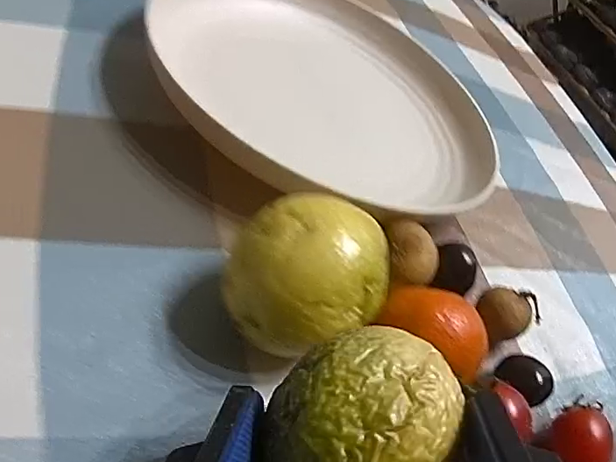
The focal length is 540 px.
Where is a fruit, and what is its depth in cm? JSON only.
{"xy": [307, 267], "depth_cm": 14.8}
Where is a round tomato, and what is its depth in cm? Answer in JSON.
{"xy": [579, 433], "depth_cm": 16.3}
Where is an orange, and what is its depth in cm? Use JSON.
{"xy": [443, 318], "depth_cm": 17.4}
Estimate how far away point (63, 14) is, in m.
0.233
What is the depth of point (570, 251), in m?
0.355
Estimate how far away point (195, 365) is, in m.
0.167
